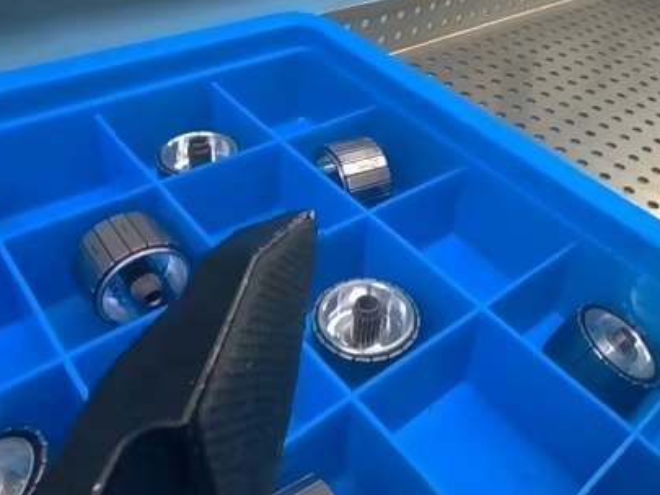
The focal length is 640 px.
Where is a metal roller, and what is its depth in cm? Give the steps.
Location: (129, 266)
Edge pixels: (84, 287), (175, 241)
Size in the image = √((175 - 84)² + (287 - 241)²) = 102 px
Actual size ≈ 3.1 cm
Depth = focal length × actual size / size in the image = 640 × 3.1 / 102 = 19.5 cm
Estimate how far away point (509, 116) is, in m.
0.385
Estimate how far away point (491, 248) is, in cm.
26.0
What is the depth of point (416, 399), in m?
0.196
